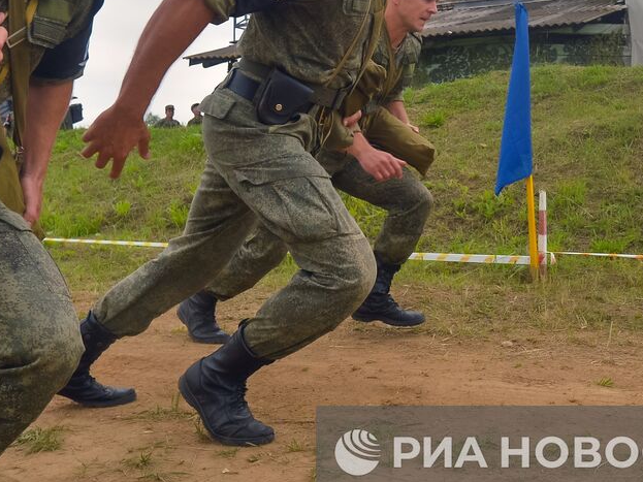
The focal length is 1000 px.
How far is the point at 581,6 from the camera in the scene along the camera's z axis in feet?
64.7

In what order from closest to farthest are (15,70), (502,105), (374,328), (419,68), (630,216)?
(15,70), (374,328), (630,216), (502,105), (419,68)

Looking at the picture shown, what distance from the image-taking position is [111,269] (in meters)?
9.28

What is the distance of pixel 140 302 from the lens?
4381 mm

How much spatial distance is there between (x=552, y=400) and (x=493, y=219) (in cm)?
509

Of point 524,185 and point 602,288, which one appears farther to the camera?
point 524,185

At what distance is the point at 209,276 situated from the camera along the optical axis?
449 centimetres

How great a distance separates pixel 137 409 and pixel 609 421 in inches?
79.8

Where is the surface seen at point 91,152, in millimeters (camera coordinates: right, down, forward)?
(-800, -309, 3447)

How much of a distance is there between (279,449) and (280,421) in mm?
408

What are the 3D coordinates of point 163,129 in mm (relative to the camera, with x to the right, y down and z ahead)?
(-2471, -1747, 15498)

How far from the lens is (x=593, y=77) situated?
40.4ft

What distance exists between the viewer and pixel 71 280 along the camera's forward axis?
8932mm

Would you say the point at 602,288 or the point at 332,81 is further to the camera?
the point at 602,288

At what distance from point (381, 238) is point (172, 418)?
7.25ft

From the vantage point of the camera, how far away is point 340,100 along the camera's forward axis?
14.0ft

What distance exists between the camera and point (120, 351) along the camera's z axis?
5.78 m

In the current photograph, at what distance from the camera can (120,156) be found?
11.4ft

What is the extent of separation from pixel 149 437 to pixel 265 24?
1.73 m

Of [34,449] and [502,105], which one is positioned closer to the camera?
[34,449]

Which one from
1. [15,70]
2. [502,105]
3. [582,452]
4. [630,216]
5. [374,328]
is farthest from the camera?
[502,105]

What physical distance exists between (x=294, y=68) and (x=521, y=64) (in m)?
3.96

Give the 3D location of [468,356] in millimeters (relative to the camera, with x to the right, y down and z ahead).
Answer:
(813, 636, 5611)
